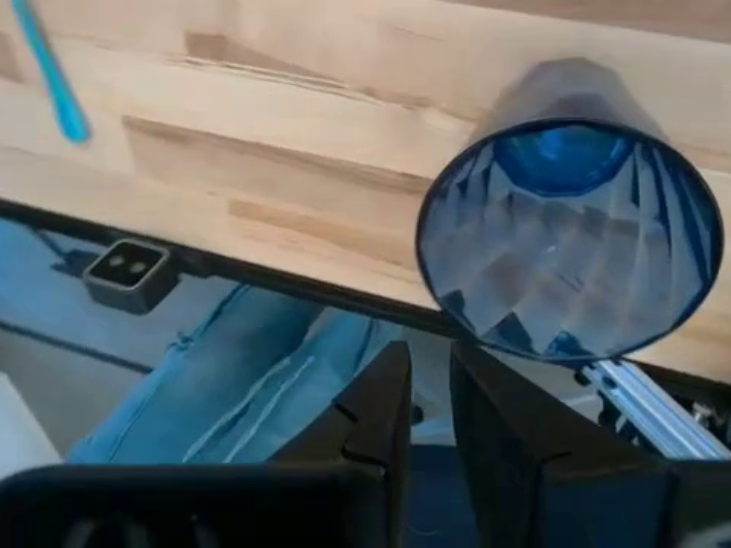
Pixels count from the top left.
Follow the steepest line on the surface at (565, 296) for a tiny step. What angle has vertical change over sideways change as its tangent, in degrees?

86 deg

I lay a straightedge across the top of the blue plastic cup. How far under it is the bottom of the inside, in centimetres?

10.7 centimeters

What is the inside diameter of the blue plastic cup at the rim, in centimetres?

7.8 centimeters

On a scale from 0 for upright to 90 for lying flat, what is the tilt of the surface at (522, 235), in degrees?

2 deg

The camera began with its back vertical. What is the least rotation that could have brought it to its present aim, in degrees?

48 deg

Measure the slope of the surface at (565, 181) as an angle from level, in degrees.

13 deg

